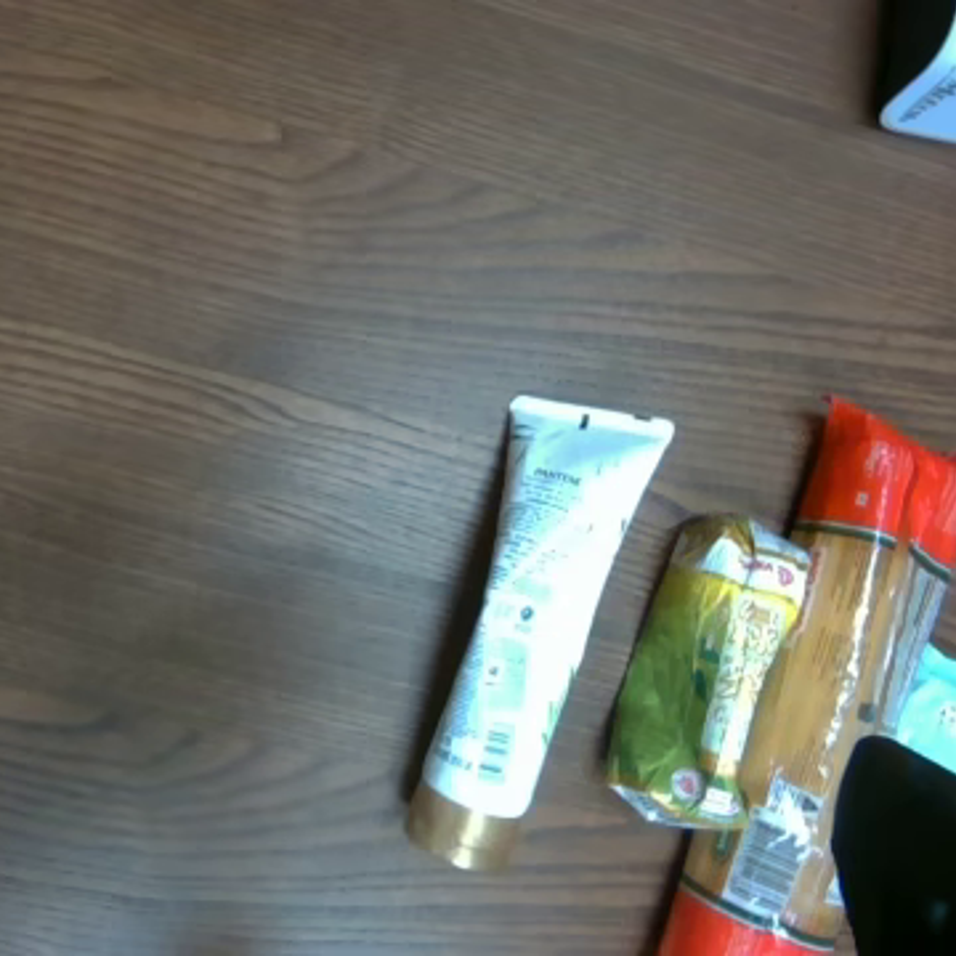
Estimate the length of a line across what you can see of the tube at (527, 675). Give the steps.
Real size ≈ 20.6 cm
Endpoints: (480, 867), (594, 411)
Apparent size = √((594 - 480)² + (867 - 411)²) = 470 px
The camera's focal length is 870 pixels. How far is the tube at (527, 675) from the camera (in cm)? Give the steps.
Distance from the camera = focal length × real size / apparent size = 870 × 20.6 / 470 = 38.1 cm
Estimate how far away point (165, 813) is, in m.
0.39
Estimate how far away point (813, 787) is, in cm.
38.0
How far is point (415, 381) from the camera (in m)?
0.42
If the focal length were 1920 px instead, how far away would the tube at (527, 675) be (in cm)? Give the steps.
Distance from the camera = focal length × real size / apparent size = 1920 × 20.6 / 470 = 84.2 cm
